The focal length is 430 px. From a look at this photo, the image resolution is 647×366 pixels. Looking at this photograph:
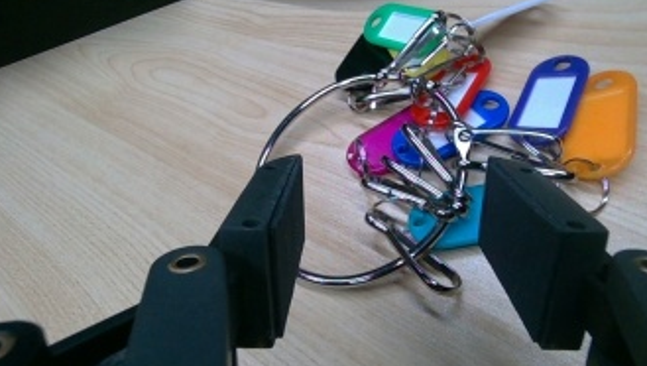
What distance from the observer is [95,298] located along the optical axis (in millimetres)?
173

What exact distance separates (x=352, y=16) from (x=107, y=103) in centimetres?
15.2

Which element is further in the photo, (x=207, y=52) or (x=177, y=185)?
(x=207, y=52)

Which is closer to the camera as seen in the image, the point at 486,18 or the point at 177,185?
the point at 486,18

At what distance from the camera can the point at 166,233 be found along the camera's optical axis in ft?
0.595

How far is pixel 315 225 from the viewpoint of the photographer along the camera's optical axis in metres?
0.159

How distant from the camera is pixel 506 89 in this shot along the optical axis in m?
0.167

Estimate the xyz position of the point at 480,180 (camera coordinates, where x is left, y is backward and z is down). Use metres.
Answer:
(-0.055, -0.144, -0.001)

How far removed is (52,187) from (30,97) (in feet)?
0.347

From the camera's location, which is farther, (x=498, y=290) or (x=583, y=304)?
(x=498, y=290)

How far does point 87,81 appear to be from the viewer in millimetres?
282

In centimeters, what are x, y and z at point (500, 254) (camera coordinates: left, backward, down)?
(-3.8, -9.0, 1.6)

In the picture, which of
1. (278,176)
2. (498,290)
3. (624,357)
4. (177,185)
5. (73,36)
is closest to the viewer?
(624,357)

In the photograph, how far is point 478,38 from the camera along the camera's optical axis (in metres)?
0.190

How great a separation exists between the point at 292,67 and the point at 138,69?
110 mm

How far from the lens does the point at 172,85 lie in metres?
0.248

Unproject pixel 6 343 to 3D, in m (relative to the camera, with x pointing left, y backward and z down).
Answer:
(0.040, -0.058, 0.020)

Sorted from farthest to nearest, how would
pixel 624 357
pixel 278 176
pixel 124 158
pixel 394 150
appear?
pixel 124 158 → pixel 394 150 → pixel 278 176 → pixel 624 357

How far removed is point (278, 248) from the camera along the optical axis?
7.6 cm

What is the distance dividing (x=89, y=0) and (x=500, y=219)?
12.87 inches

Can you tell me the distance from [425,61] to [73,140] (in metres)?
0.196

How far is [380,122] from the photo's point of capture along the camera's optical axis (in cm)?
17.3

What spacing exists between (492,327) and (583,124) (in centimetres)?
7.6
